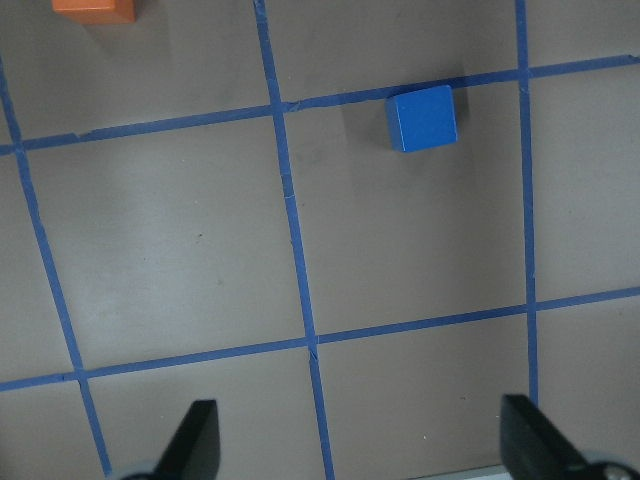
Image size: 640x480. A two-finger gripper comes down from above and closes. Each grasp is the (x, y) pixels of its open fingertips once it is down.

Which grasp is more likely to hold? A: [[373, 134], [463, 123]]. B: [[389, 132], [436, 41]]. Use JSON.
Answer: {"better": "A", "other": "finger_hits_object"}

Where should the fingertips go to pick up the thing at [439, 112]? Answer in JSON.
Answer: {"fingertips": [[411, 82], [428, 154]]}

